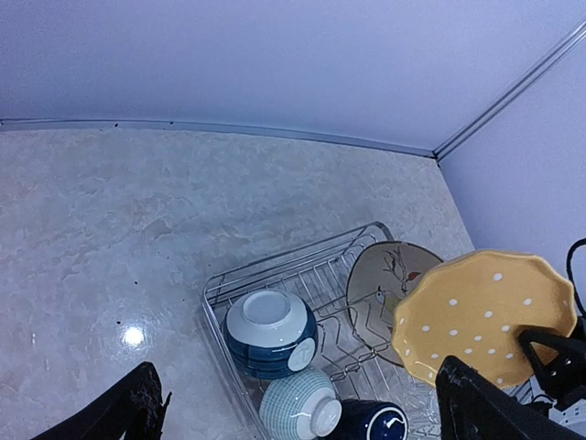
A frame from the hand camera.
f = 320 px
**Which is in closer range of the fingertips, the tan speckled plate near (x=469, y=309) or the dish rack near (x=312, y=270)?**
Closer one's the tan speckled plate.

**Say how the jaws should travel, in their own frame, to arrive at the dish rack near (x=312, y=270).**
Shift 3.2 cm right, 22.2 cm down and 37.9 cm forward.

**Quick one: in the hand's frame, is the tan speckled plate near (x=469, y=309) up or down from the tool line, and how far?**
It's 10.8 cm down.

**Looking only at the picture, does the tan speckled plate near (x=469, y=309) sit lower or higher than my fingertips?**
In the picture, the tan speckled plate near (x=469, y=309) appears higher than the fingertips.

